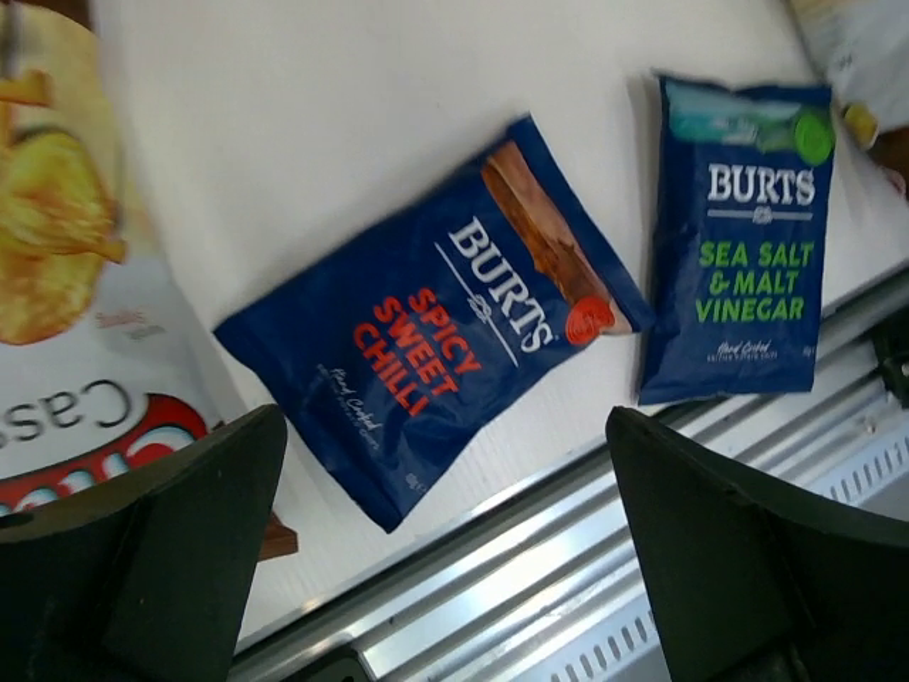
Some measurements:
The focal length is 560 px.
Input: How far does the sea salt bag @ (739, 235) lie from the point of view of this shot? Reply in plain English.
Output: Roughly 13 inches from the viewpoint.
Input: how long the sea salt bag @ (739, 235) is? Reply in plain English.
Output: My estimate is 7 inches.
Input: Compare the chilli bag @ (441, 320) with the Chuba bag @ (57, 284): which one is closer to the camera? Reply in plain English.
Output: Closer: the Chuba bag
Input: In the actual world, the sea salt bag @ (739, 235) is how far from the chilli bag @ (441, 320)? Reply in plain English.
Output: approx 7 inches
